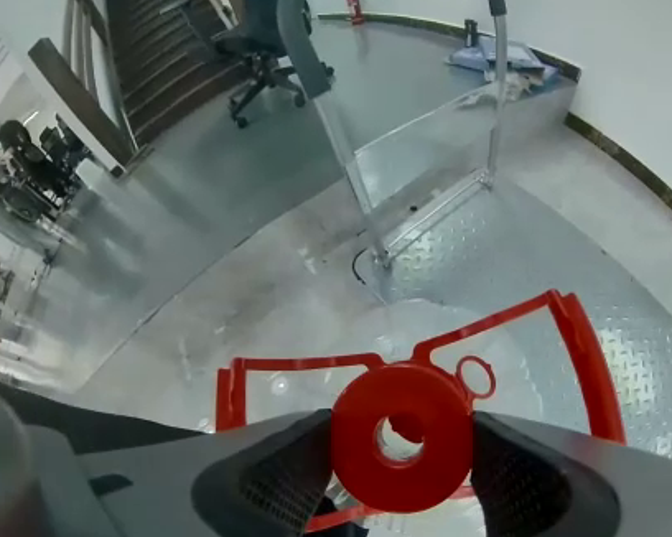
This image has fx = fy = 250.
Operator: Depth estimate for the surface at (429, 274), please.
Robot: Approximately 66.0 cm.
Operator: Depth estimate for the surface at (307, 238), please.
Robot: Approximately 95.5 cm.
Operator: Depth estimate for the surface at (488, 216), please.
Robot: Approximately 68.0 cm.
Operator: Depth estimate for the surface at (289, 78), please.
Robot: Approximately 141.8 cm.
Operator: Depth estimate for the surface at (437, 76), please.
Robot: Approximately 109.7 cm.
Operator: Depth estimate for the surface at (588, 231), please.
Robot: Approximately 67.9 cm.
